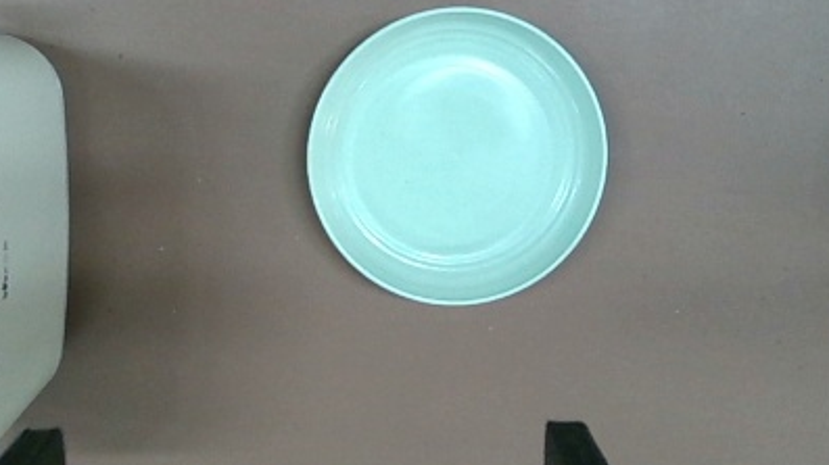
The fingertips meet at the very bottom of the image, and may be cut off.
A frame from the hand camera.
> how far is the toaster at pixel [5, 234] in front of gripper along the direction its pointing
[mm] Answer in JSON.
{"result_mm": 260}
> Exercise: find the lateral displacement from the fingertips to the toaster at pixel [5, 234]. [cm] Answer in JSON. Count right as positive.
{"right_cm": -17.8}
